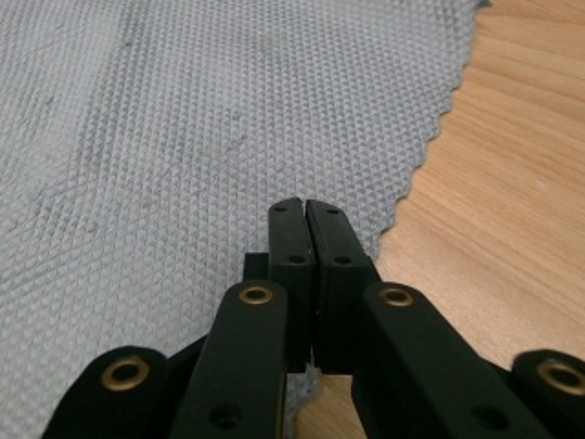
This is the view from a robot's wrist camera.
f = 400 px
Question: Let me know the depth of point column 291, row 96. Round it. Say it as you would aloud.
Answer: fourteen centimetres

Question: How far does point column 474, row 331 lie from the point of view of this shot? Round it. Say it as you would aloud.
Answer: twelve centimetres

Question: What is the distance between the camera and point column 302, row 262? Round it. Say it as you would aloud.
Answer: eight centimetres

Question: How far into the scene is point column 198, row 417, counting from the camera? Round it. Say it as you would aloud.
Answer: five centimetres

